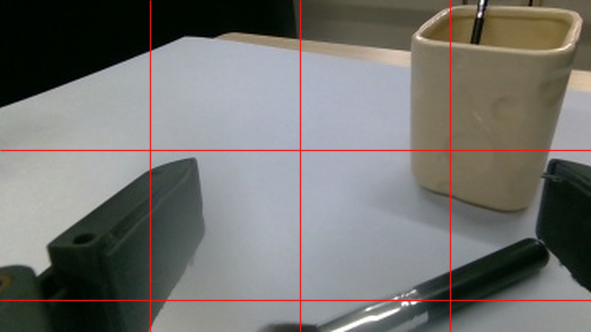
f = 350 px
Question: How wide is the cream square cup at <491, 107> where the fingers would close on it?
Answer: 0.079 metres

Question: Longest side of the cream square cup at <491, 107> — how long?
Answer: 0.128 metres

